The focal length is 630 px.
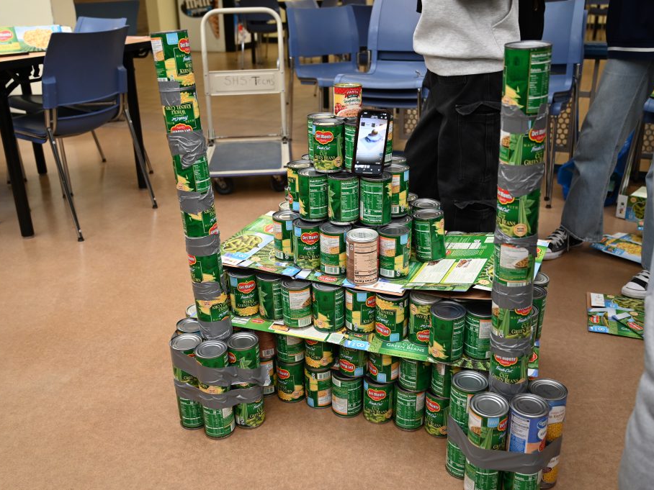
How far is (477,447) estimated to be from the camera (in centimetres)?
145

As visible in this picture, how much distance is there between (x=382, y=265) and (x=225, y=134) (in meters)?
3.33

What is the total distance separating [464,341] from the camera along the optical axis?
5.48 ft

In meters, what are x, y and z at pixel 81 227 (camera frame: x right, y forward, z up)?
(-1.29, 3.31, 0.09)

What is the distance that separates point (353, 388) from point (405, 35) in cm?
255

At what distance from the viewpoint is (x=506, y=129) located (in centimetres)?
132

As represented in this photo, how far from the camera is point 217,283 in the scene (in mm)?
1724

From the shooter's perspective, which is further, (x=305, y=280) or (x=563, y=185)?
(x=563, y=185)

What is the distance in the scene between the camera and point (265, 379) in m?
1.79

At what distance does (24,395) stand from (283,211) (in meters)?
1.00

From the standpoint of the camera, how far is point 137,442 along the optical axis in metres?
1.76

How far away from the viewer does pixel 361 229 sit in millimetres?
1741

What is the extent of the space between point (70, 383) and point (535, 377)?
4.66 feet

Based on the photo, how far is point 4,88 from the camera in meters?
2.92

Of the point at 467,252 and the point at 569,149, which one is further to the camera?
the point at 569,149

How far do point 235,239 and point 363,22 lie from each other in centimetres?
369

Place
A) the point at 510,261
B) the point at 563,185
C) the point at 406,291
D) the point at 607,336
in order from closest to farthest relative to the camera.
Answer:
the point at 510,261 → the point at 406,291 → the point at 607,336 → the point at 563,185

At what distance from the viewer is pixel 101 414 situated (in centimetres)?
188

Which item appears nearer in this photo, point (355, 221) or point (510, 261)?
point (510, 261)

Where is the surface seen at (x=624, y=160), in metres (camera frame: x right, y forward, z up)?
(1.53, 3.25, 0.43)

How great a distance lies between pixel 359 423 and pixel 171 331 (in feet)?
2.71

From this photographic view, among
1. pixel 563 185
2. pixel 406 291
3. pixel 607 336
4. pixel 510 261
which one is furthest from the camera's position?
pixel 563 185

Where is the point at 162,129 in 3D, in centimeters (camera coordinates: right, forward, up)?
(-130, 501, 91)
